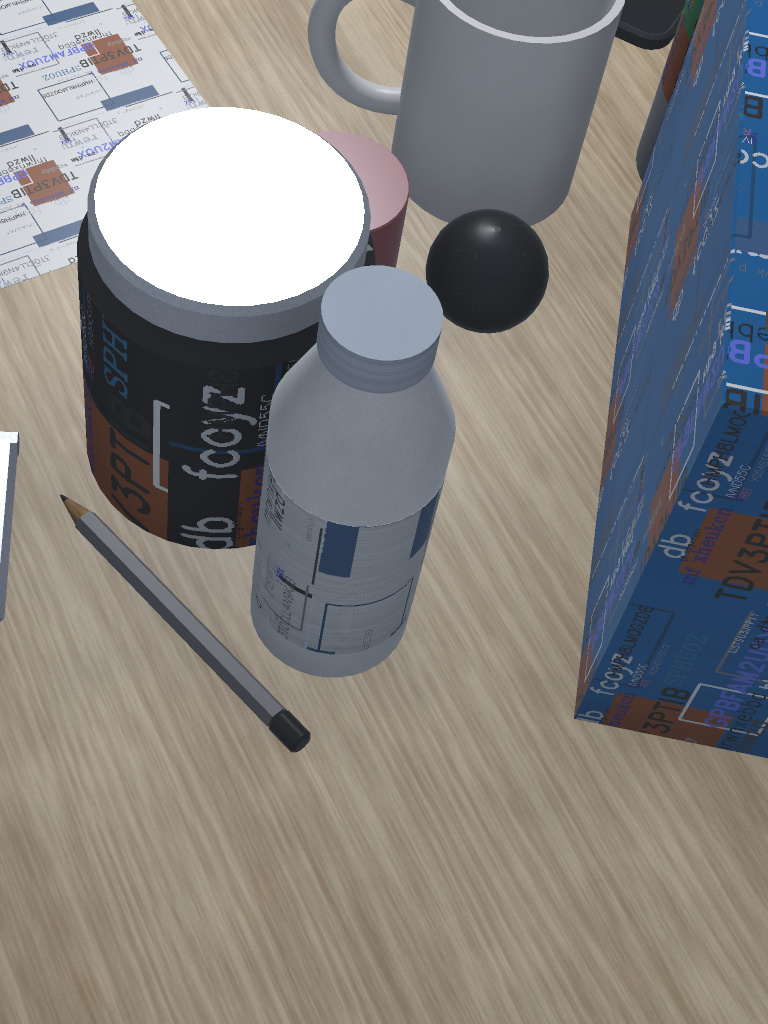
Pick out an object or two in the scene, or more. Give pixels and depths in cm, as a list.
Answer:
- bottle [352,477]: 43.0 cm
- ball [487,270]: 56.5 cm

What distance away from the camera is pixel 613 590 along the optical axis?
49.0 cm

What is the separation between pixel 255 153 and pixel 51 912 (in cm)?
21.8

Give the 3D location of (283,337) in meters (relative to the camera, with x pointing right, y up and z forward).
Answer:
(-0.027, 0.047, 0.456)

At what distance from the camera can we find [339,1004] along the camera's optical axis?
1.513 ft

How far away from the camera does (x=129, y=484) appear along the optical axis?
1.688 ft

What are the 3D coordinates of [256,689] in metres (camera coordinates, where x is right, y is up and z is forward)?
(-0.038, -0.053, 0.502)

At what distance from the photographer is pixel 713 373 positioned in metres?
0.402

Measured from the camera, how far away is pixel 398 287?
1.363 ft

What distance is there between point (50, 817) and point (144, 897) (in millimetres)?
36

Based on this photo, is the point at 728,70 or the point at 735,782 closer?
the point at 728,70

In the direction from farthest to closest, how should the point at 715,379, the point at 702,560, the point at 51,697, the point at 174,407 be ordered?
the point at 51,697 → the point at 174,407 → the point at 702,560 → the point at 715,379

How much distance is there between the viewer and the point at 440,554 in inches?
21.47

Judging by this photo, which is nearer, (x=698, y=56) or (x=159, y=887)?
(x=159, y=887)

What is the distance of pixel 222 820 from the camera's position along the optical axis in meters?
0.486

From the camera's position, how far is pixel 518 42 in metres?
0.551

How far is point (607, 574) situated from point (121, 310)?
16.5cm

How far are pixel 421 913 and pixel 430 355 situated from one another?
16.6cm
